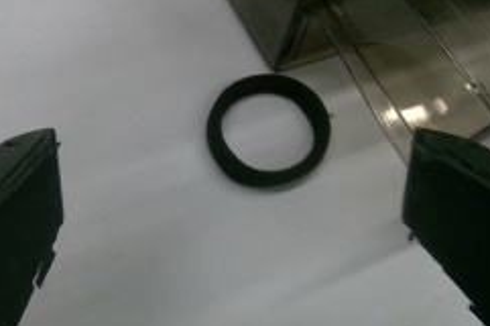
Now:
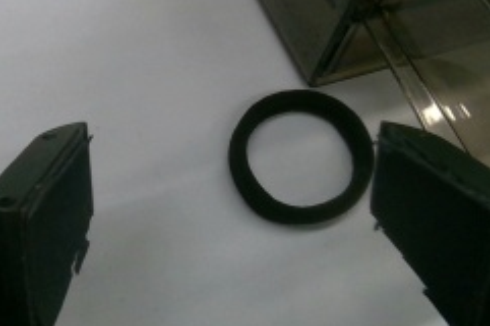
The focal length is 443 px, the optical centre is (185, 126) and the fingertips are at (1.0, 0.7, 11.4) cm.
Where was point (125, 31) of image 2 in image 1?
[110, 32]
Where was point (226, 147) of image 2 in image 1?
[204, 126]
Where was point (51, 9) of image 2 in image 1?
[44, 15]
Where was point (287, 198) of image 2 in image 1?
[258, 165]
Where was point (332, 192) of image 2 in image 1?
[297, 158]
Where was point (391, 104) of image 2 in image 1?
[346, 85]
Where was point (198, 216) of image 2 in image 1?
[181, 185]
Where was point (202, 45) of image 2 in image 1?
[179, 41]
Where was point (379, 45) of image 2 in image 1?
[328, 35]
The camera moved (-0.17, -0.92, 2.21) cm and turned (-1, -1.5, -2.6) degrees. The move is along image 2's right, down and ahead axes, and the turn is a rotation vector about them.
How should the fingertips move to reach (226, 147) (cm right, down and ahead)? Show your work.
Match in image 1: (204, 126)
Lens distortion: small
Corrected for the turn = (204, 126) rotated by (1, 1.5, 2.6) degrees = (216, 119)
Shift in y = 119 - 147 = -28 px
Pixels from centre = 119 - 126 = -7 px
Depth = (focal length * move down - pixels from centre * move ahead) / shift = (443 * (-0.92) - (-7) * 2.21) / (-28) = (-407.56 - (-15.47)) / (-28) = -392.09 / (-28) = 14.0 cm
Right of the camera = (x - centre x) * depth / focal length = (226 - 185) * 14.0 / 443 = 1.3 cm
Down from the camera = (y - centre y) * depth / focal length = (147 - 126) * 14.0 / 443 = 0.7 cm
From the fingertips = (right, down, depth) - fingertips = (1.3, 0.7, 14.0) - (1.0, 0.7, 11.4) = (0.3, 0.0, 2.6) cm
Between the fingers? no
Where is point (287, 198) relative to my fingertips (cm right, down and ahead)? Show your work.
Match in image 1: (258, 165)
Lens distortion: small
Corrected for the turn = (258, 165) rotated by (1, 1.5, 2.6) degrees = (268, 161)
Shift in y = 161 - 198 = -37 px
Pixels from centre = 161 - 126 = 35 px
Depth = (focal length * move down - pixels from centre * move ahead) / shift = (443 * (-0.92) - 35 * 2.21) / (-37) = (-407.56 - 77.35) / (-37) = -484.91 / (-37) = 13.1 cm
Right of the camera = (x - centre x) * depth / focal length = (287 - 185) * 13.1 / 443 = 3.0 cm
Down from the camera = (y - centre y) * depth / focal length = (198 - 126) * 13.1 / 443 = 2.1 cm
From the fingertips = (right, down, depth) - fingertips = (3.0, 2.1, 13.1) - (1.0, 0.7, 11.4) = (2.0, 1.4, 1.7) cm
Between the fingers? no
